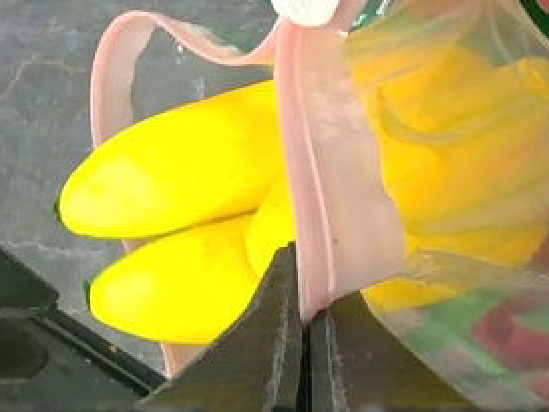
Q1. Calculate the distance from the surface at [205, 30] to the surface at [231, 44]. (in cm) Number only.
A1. 2.8

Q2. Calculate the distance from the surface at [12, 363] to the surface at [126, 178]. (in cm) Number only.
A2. 10.4

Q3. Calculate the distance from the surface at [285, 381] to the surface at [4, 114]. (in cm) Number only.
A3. 65.4

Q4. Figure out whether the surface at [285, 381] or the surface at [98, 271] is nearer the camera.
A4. surface at [285, 381]

